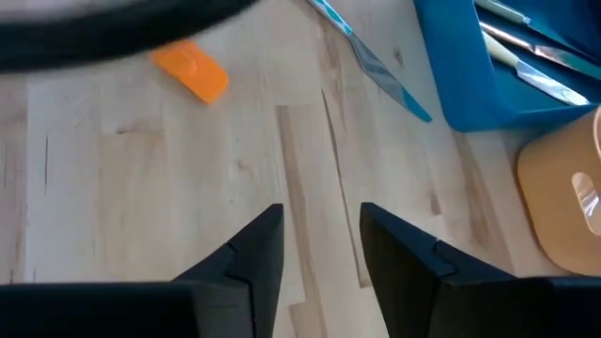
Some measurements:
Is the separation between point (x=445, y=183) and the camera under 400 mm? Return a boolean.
true
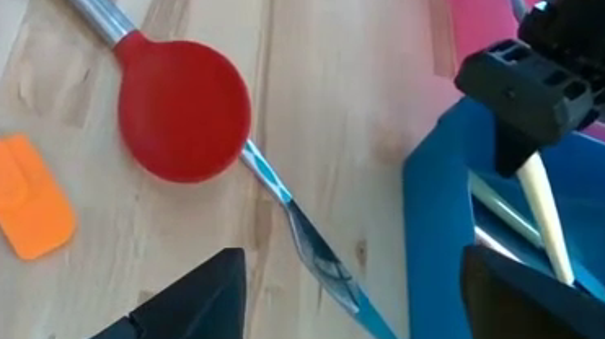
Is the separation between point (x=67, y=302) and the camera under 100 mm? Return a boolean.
false
